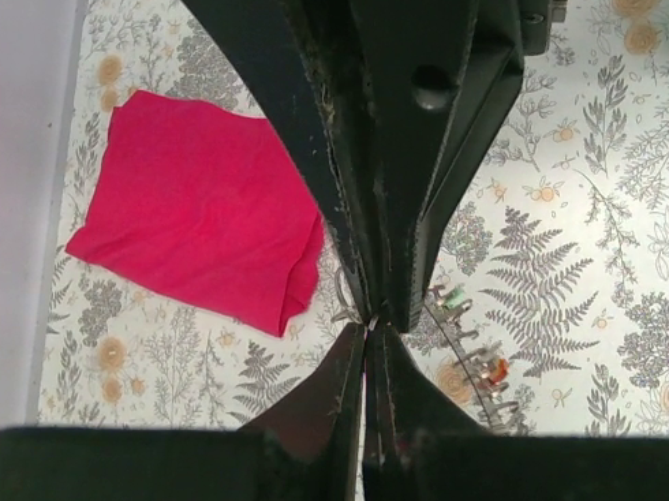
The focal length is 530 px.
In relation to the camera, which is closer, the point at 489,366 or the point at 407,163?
the point at 407,163

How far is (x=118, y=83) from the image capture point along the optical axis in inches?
27.42

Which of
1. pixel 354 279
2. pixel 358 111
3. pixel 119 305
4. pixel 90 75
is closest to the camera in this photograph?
pixel 358 111

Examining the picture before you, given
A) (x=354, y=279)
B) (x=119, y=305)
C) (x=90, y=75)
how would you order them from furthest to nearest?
(x=90, y=75), (x=119, y=305), (x=354, y=279)

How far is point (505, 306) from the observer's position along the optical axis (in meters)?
0.476

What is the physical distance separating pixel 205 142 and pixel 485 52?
52.7 centimetres

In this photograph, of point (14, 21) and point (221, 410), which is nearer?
point (221, 410)

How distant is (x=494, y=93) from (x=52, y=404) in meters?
0.701

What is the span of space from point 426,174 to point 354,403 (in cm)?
4.7

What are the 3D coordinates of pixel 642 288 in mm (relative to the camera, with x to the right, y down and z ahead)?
(264, 33, 433)

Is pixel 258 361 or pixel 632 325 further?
pixel 258 361

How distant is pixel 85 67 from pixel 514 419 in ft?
2.219

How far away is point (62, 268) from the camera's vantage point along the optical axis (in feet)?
2.279

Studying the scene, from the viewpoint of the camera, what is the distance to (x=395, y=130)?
0.326ft

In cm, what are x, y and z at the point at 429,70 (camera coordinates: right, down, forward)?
(1.6, -2.9, 8.6)

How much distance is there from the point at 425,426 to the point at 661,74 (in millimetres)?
498

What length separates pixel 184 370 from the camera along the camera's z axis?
60.4 cm

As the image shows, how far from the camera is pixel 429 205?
0.467 ft

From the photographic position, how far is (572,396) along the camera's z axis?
444 millimetres

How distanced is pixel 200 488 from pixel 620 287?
1.584 ft

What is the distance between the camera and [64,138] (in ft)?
2.369

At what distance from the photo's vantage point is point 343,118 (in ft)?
0.339

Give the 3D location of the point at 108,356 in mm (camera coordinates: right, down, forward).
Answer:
(-268, 127, 648)
